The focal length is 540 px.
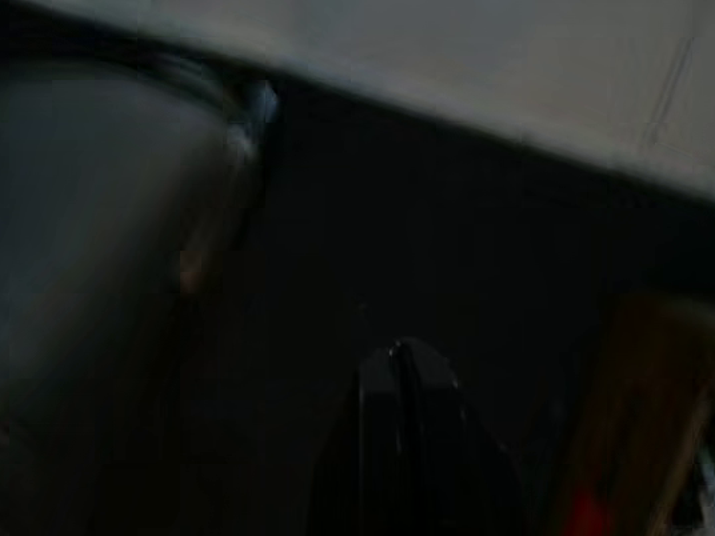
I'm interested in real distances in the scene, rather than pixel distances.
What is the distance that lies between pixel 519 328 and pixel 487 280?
0.159 ft

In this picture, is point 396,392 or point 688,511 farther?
point 688,511

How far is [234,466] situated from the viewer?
1.454 feet

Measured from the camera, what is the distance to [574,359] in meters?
0.451

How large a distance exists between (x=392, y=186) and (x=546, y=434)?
0.242 meters

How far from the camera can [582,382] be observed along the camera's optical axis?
1.478 feet

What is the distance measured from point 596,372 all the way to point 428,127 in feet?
0.805

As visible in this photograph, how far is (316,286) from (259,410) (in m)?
0.111

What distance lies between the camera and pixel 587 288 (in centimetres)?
45.2

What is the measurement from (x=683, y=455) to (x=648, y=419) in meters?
0.034

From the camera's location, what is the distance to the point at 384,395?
8.6cm

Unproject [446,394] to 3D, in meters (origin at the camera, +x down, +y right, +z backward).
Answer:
(0.020, 0.014, -0.085)

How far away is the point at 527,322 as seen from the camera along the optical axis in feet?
1.488

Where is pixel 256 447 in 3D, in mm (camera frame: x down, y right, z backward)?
(147, -82, -443)

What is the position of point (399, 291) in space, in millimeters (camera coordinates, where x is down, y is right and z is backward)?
(19, 35, -449)

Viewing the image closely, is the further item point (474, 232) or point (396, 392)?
point (474, 232)

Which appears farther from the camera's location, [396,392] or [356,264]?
[356,264]

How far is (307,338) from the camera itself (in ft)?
1.449

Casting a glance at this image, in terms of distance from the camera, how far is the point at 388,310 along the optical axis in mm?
449

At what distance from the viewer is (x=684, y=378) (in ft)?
1.367

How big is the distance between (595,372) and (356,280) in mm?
212
